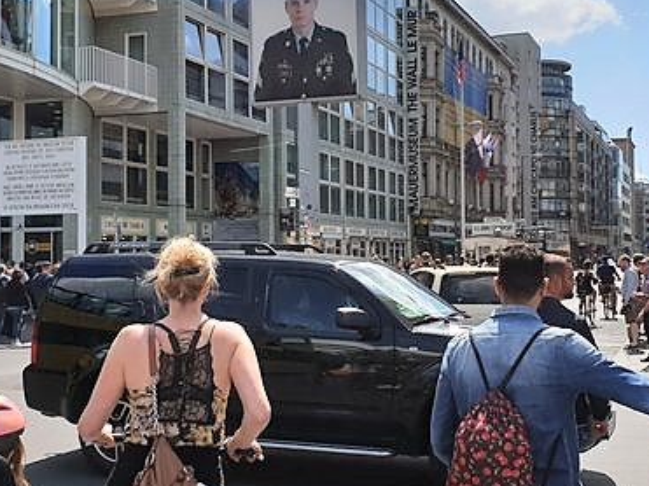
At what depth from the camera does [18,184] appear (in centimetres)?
2408

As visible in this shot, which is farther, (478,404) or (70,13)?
(70,13)

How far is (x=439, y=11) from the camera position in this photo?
66485 mm

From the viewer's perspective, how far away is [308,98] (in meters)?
23.5

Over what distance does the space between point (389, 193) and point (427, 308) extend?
5026 cm

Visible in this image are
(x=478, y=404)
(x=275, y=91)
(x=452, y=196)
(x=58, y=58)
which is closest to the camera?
(x=478, y=404)

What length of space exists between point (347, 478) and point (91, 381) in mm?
2268

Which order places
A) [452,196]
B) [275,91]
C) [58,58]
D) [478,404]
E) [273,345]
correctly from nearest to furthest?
[478,404] < [273,345] < [275,91] < [58,58] < [452,196]

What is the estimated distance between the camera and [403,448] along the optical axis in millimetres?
7161

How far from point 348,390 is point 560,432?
420 centimetres

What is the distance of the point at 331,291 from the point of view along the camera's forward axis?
24.9 feet

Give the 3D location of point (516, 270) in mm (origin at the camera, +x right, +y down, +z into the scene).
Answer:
(680, 96, 3362)

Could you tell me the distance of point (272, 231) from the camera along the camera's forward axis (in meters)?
38.5

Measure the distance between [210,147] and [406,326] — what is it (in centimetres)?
3208

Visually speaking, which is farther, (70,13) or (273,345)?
(70,13)

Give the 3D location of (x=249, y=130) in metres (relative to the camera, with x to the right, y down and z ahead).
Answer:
(-2.88, -4.34, 36.89)

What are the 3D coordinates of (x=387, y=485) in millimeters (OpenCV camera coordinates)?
(505, 1934, 7677)

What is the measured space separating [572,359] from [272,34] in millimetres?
21312

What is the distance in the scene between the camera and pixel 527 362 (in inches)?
125

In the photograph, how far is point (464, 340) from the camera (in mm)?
3357

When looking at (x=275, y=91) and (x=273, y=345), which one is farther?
(x=275, y=91)

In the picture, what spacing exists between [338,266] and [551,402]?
454cm

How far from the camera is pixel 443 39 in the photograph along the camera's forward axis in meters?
65.9
